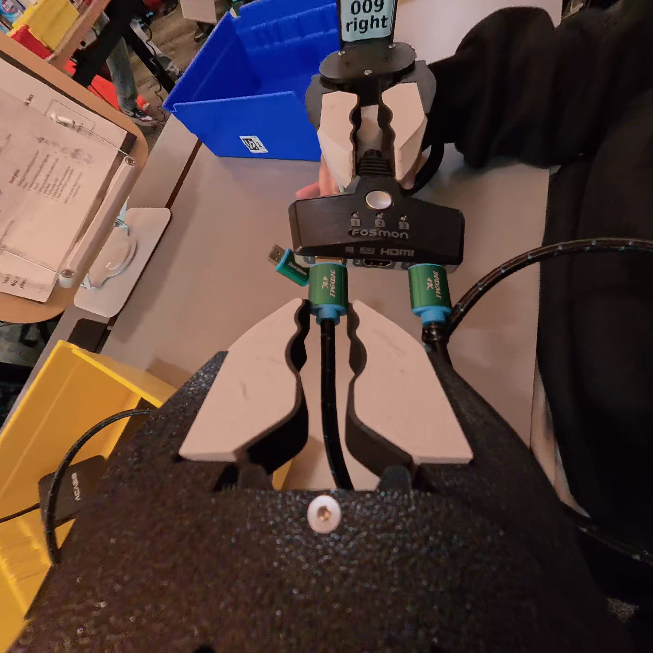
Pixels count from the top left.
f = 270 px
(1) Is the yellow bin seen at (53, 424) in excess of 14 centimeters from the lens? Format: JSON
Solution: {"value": true}
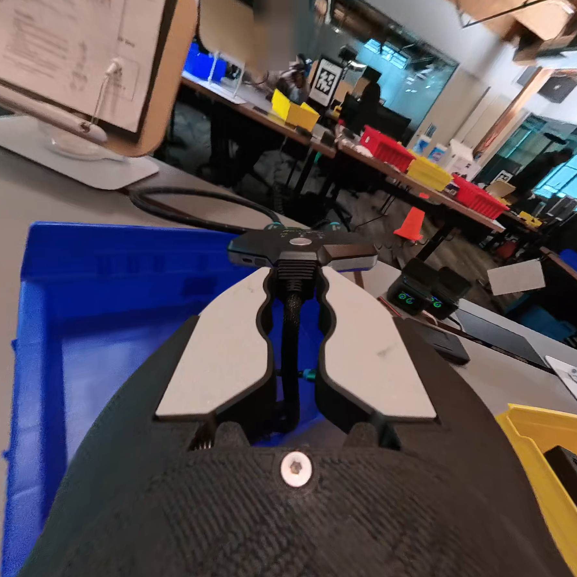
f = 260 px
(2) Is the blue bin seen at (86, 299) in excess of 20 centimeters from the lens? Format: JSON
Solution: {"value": true}
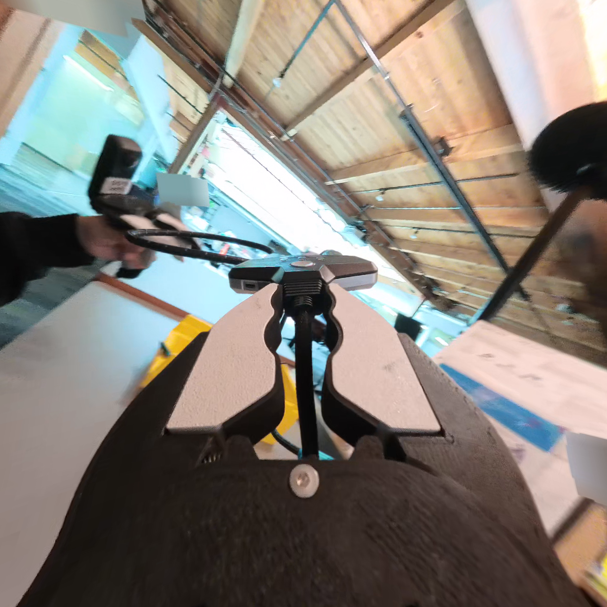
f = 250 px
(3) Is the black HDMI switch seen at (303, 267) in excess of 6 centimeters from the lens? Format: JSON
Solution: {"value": true}
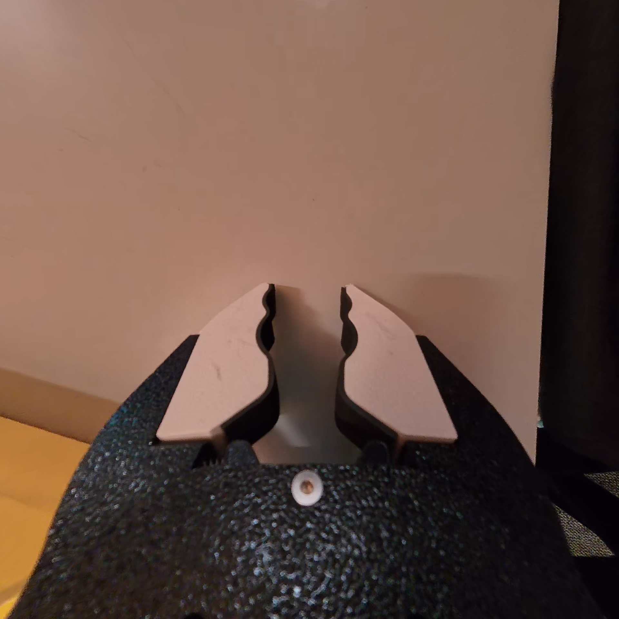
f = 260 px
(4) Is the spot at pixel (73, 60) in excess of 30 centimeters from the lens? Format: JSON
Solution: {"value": false}
